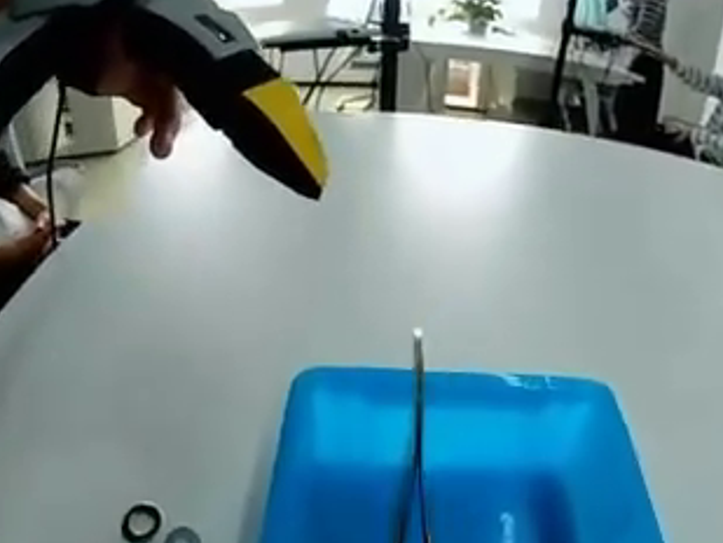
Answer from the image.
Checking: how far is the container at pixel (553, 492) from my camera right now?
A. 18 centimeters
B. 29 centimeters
A. 18 centimeters

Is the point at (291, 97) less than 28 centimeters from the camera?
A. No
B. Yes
B. Yes

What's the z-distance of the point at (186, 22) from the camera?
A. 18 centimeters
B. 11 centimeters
A. 18 centimeters

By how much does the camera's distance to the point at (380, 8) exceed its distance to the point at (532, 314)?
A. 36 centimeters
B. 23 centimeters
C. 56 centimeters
C. 56 centimeters

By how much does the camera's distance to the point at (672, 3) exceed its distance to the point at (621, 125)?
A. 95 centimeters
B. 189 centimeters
A. 95 centimeters

